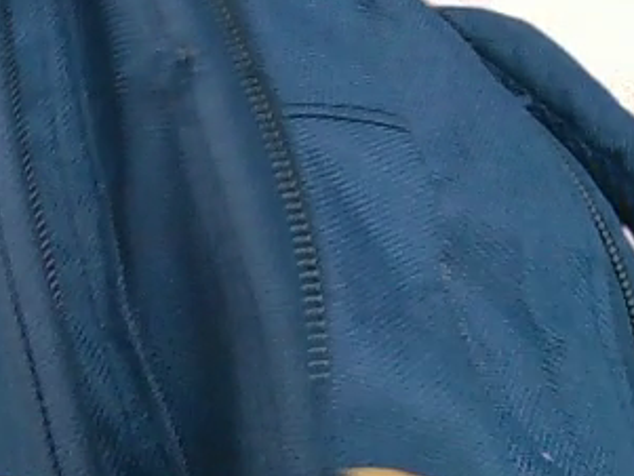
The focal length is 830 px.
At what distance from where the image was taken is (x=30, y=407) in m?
0.101

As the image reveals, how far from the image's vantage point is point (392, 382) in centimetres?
12.4

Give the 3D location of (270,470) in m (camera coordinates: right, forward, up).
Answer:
(-0.006, 0.095, -0.026)

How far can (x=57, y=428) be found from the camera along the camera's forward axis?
3.95 inches

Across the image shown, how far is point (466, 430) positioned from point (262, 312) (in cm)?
4.7

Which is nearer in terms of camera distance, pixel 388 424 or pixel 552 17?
pixel 388 424

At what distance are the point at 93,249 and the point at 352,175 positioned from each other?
4.6cm

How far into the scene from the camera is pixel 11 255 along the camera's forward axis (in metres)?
0.106

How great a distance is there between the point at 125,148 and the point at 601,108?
4.85 inches

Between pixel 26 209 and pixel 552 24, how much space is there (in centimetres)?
23.1

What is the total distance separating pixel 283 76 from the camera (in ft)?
0.460

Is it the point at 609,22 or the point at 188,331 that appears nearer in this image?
the point at 188,331

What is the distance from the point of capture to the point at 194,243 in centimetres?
10.6

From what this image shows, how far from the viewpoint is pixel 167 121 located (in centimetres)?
10.9

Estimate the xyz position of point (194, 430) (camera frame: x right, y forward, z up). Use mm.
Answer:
(-16, 104, -24)

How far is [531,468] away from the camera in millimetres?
137

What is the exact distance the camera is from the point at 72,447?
10.0 centimetres

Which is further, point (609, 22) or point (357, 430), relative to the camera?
point (609, 22)

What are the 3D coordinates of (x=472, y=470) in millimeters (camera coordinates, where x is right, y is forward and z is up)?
(22, 127, -34)

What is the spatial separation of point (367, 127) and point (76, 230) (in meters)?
0.056
